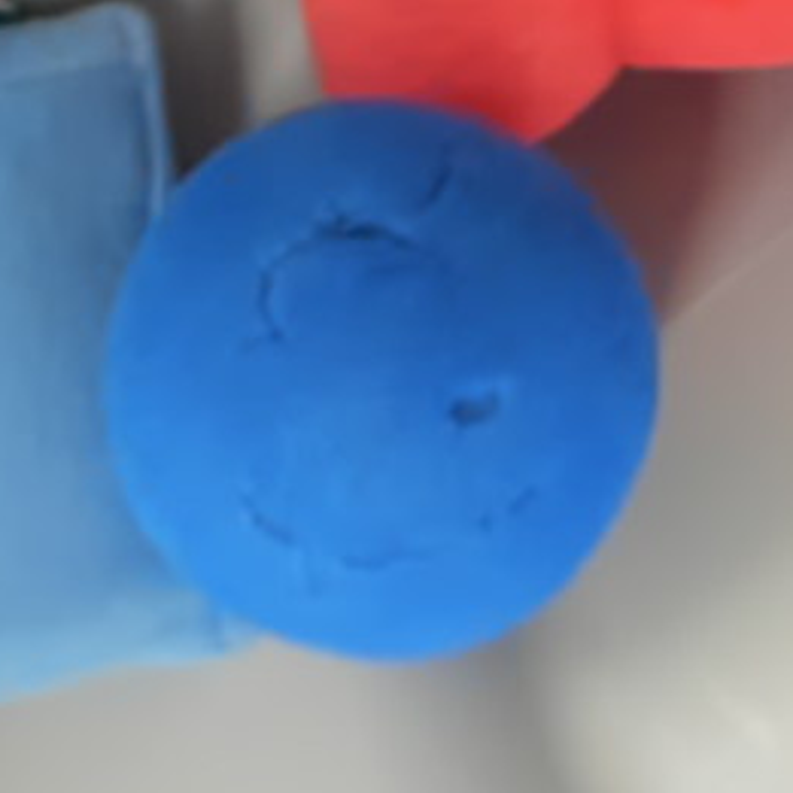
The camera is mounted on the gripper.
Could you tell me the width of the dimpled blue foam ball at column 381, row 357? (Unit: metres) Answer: Just about 0.056 metres.
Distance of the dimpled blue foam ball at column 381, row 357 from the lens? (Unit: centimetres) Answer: Close to 14.3 centimetres.
